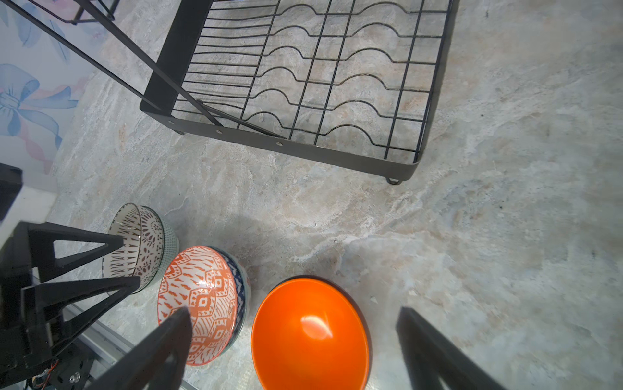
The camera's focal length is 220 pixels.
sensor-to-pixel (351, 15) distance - 12.3 inches
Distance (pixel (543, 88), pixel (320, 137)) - 10.0 inches
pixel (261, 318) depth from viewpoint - 8.9 inches
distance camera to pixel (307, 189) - 12.0 inches
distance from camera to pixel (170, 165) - 15.4 inches
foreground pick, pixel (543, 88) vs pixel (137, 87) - Pixel (543, 88)
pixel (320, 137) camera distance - 12.2 inches
